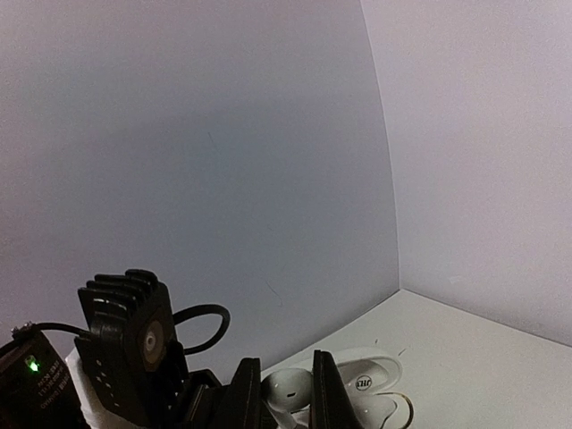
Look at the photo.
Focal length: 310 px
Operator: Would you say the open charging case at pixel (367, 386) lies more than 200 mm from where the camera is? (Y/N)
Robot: N.
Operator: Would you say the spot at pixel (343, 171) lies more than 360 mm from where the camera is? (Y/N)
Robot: Y.
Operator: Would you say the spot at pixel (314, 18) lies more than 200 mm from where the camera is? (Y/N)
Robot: Y.
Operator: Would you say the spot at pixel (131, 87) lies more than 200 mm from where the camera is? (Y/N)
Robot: Y.
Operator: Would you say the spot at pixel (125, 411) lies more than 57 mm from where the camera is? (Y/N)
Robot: Y.
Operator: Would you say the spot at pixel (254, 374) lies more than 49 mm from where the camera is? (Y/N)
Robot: Y.
